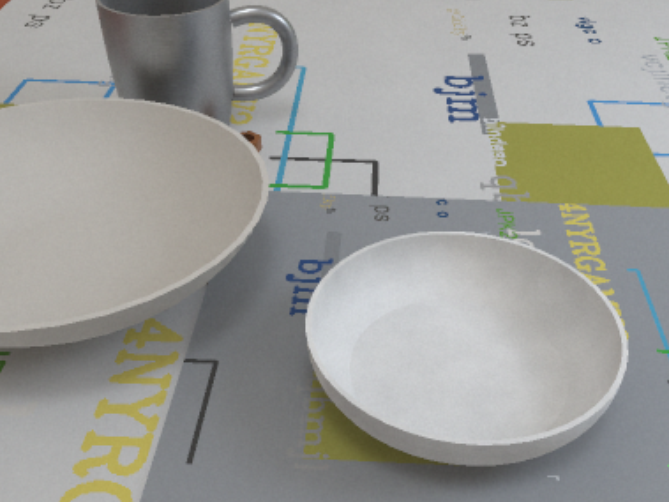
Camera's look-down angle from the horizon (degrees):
36
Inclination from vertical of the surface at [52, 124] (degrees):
34
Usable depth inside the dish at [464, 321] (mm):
26
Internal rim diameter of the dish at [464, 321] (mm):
123
